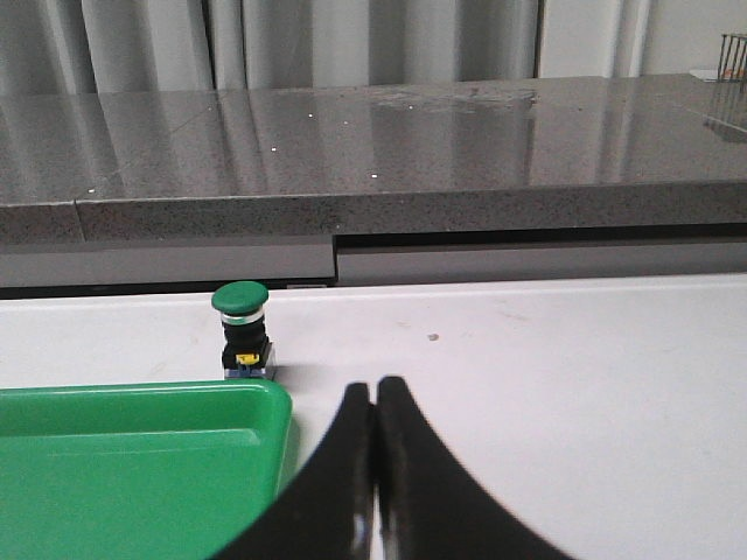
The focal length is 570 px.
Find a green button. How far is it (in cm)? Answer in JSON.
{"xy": [237, 298], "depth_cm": 39.4}
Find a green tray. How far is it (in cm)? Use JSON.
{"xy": [159, 469], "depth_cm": 35.7}
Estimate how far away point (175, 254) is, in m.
0.552
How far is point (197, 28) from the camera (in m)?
1.028
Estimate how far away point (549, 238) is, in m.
0.554
